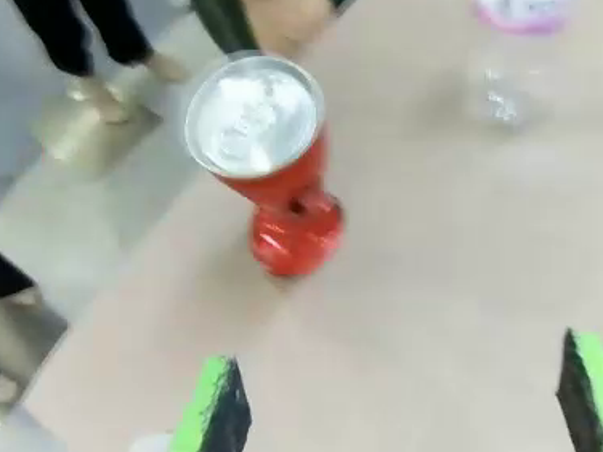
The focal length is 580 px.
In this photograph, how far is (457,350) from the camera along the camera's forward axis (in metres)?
0.279

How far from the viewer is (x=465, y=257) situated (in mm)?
305

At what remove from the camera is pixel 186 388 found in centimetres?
28.2

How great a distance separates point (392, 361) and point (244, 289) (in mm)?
87

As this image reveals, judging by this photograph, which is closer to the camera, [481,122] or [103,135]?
[481,122]

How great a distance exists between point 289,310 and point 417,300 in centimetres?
6.7

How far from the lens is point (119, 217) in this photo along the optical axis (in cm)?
143.6

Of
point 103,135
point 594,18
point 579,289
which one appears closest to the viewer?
point 579,289

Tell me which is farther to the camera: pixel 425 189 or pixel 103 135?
pixel 103 135

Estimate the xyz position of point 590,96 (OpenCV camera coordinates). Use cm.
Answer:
(19.8, -8.7, 35.6)

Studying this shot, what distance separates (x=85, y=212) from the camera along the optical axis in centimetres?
145.6

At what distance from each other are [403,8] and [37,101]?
5.379 ft

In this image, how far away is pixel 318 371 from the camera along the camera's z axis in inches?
11.06

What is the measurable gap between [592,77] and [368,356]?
0.255m

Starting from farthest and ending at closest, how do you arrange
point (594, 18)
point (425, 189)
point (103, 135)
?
point (103, 135)
point (594, 18)
point (425, 189)

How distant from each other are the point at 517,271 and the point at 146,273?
0.669 ft

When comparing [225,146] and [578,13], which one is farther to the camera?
[578,13]

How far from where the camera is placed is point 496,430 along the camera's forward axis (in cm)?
25.5

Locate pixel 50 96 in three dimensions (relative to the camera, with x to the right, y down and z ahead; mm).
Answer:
(-816, -415, 1737)

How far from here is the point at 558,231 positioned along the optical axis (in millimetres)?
306

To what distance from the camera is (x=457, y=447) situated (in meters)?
0.253

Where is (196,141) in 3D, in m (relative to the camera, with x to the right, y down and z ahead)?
(-0.039, -0.031, 0.214)

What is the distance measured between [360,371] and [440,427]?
4.8 cm
